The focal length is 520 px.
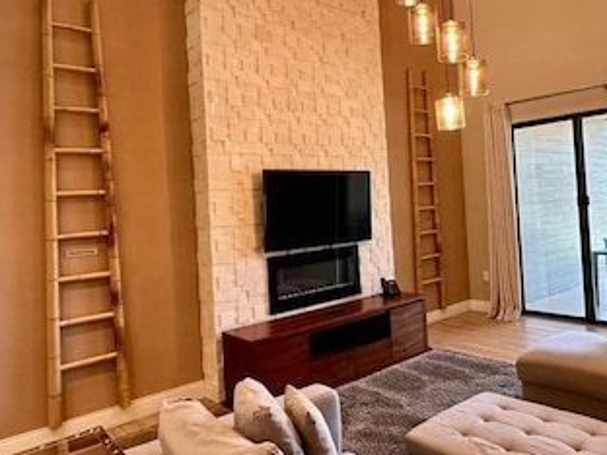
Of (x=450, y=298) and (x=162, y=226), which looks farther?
(x=450, y=298)

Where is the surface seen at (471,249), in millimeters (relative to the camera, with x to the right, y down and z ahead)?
(2081, 261, 6093)

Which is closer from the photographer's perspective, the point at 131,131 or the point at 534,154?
the point at 131,131

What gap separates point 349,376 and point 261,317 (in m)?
0.83

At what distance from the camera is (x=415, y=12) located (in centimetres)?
253

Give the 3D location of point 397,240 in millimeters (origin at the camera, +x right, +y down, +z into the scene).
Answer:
(1058, 121, 5537)

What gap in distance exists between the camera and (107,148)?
3.73 m

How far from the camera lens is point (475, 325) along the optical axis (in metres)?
5.44

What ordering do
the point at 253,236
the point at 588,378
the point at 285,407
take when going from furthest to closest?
1. the point at 253,236
2. the point at 588,378
3. the point at 285,407

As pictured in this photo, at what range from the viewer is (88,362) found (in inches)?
147

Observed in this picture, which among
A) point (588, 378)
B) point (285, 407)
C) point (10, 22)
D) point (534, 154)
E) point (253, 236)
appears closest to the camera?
point (285, 407)

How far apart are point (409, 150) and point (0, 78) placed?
369 centimetres

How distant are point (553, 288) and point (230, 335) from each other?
3.63 metres

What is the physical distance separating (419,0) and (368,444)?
2496 mm

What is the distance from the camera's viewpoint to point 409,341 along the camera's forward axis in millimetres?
4583

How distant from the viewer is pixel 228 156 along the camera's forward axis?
4.11 meters

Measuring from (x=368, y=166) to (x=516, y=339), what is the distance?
7.25ft

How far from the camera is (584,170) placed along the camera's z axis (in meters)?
4.98

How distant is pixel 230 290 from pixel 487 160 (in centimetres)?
331

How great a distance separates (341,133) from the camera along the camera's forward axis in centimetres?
478

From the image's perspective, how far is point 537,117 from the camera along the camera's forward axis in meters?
5.28

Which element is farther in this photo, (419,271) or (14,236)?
(419,271)

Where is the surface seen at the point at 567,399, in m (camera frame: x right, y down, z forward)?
(1.56, 1.01, 2.90)
